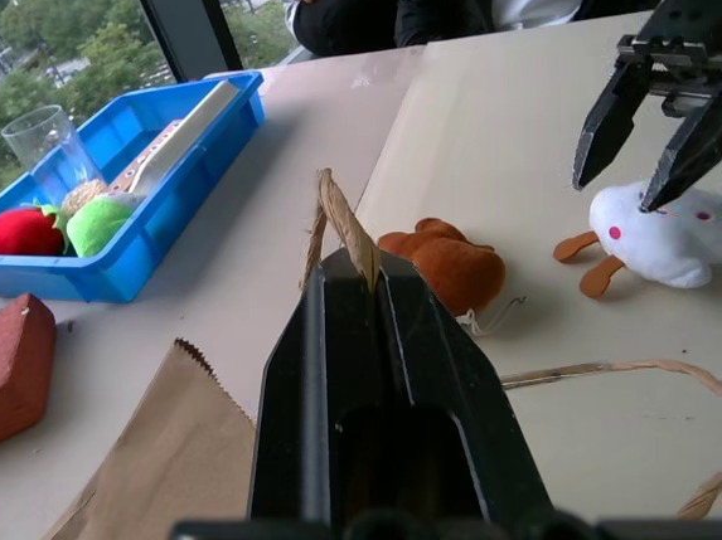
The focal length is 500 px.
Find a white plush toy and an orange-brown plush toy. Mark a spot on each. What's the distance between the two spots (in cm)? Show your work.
White plush toy: pixel (669, 244), depth: about 26.5 cm
Orange-brown plush toy: pixel (465, 275), depth: about 28.8 cm
Gap across the image: about 10.6 cm
Depth gap = 28.8 - 26.5 = 2.3 cm
Straight-line distance = sqrt(gap across the image^2 + depth gap^2) = sqrt(10.6^2 + 2.3^2) = 10.8 cm
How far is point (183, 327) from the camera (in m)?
0.384
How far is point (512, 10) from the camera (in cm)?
86.4
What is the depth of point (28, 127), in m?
0.500
